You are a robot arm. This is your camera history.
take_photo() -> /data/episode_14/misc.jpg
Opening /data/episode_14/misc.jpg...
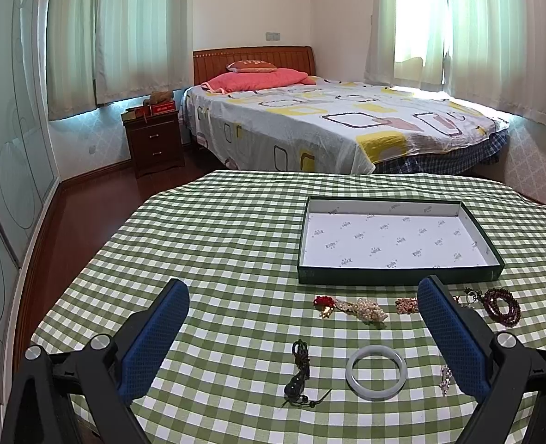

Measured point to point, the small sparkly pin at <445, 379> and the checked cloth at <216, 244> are 0.4 metres apart.
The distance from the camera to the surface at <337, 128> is 0.9 metres.
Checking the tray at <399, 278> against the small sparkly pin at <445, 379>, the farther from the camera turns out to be the tray.
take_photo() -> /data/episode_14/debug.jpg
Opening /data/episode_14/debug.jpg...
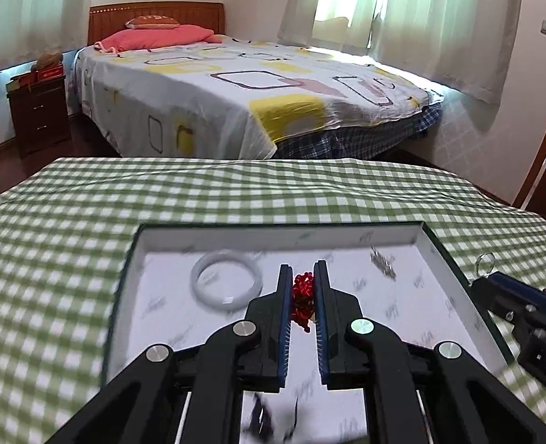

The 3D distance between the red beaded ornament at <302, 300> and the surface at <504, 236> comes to 0.5 metres.
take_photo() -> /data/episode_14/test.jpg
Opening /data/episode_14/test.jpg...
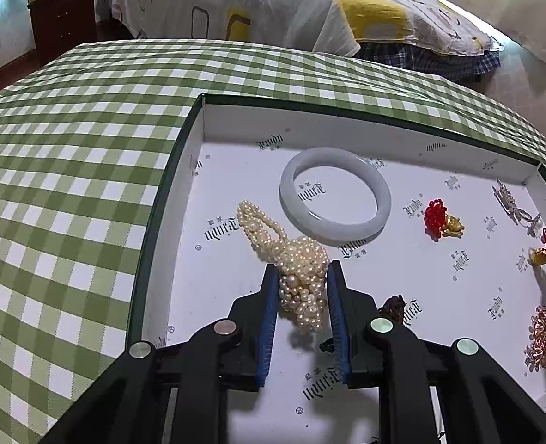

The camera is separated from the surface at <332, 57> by 0.3 metres.
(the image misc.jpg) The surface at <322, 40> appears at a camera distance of 2.6 metres.
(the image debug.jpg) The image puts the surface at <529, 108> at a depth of 1.0 metres.
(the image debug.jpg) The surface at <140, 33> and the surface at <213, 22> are 1.0 metres apart.
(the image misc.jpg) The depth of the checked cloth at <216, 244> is 0.5 metres.
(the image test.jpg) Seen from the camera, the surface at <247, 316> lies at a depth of 0.1 metres.
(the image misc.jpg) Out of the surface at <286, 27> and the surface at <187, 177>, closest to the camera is the surface at <187, 177>.
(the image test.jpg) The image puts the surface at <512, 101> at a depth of 1.1 metres.
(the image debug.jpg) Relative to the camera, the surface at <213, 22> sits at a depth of 2.2 metres.
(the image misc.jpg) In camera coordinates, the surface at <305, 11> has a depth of 2.5 metres.
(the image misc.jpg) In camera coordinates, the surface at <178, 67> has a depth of 2.1 metres.
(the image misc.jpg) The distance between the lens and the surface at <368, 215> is 0.6 metres.
